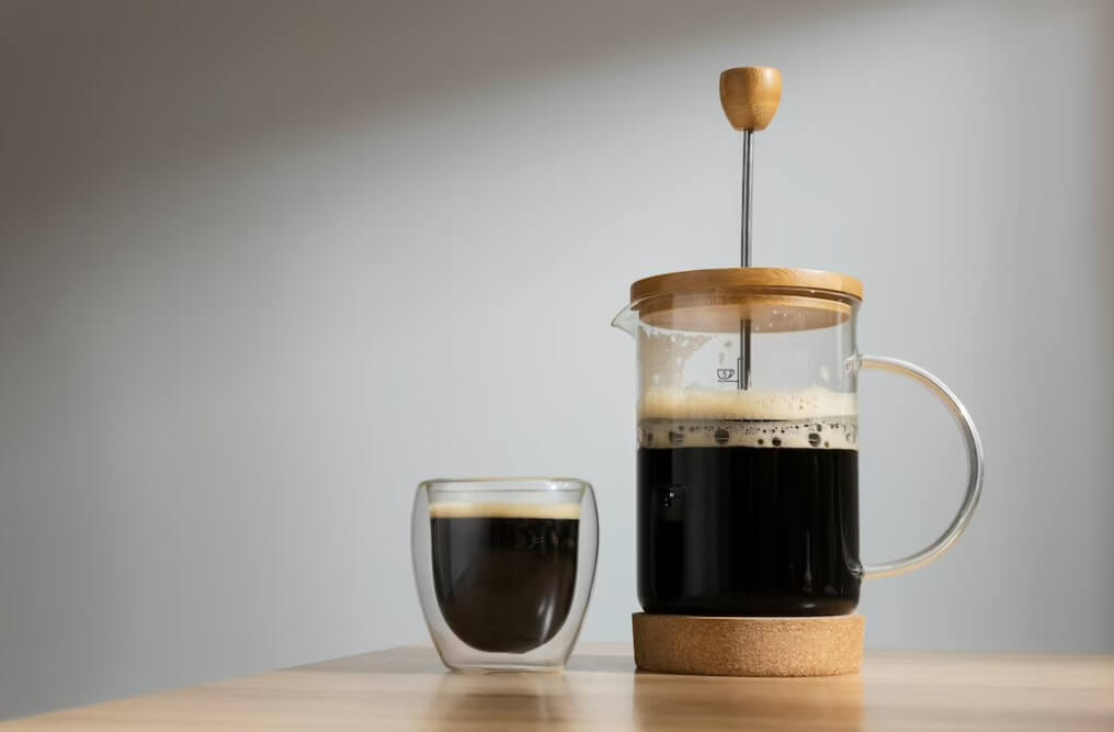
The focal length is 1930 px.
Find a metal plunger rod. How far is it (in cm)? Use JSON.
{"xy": [747, 119], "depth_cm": 82.9}
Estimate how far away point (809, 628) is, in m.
0.764
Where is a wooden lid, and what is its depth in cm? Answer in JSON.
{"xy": [747, 301], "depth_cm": 78.4}
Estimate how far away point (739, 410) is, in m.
0.775
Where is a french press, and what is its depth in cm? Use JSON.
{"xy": [756, 452], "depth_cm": 77.2}
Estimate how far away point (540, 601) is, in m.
0.764
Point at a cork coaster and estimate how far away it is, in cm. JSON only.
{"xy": [748, 644], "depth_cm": 76.1}
